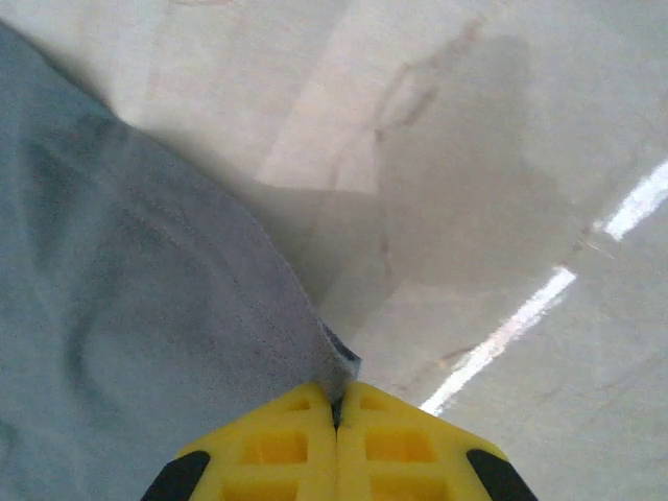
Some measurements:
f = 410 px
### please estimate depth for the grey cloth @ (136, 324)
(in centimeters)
15.9 cm.

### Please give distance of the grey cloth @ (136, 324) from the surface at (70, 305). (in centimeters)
Best guess: 3.0 cm.

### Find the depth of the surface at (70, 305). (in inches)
It's about 6.4 in away.

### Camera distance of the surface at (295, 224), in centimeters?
Looks like 13.0 cm.

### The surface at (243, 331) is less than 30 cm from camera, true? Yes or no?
yes

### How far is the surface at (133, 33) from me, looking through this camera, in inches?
Somewhere near 4.9 in.

